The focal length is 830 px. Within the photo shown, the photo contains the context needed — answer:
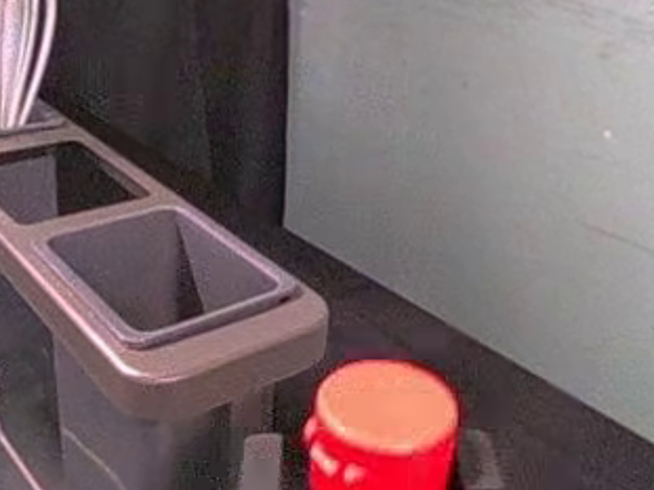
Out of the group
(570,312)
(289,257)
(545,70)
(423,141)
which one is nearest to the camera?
(289,257)

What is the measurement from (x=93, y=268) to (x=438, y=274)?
0.70m

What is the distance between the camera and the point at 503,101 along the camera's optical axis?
793 millimetres

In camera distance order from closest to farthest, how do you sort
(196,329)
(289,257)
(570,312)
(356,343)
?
(196,329) → (356,343) → (289,257) → (570,312)

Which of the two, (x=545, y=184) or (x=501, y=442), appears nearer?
(x=501, y=442)

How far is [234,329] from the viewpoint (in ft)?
0.68

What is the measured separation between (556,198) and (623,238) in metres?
0.07

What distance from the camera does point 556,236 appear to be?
2.607 ft

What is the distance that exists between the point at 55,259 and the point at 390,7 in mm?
702

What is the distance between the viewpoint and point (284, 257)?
1.867ft

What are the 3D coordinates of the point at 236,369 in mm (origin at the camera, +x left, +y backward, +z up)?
(22, -201, -29)

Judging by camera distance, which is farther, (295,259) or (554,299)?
(554,299)

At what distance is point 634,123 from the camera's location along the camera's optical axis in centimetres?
70.1

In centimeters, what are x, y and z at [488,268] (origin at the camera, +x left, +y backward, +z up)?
(-16.8, -86.9, -2.3)

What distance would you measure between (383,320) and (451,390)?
0.07 meters

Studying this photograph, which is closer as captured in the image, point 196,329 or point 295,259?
point 196,329

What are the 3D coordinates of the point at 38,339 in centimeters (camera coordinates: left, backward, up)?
(12.7, -36.8, -4.1)

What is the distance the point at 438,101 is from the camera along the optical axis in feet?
2.80

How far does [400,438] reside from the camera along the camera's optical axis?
0.562 feet

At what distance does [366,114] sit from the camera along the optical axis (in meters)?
0.94

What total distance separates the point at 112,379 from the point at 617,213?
0.63 meters

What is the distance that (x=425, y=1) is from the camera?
2.708 feet

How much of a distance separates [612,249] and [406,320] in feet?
1.07
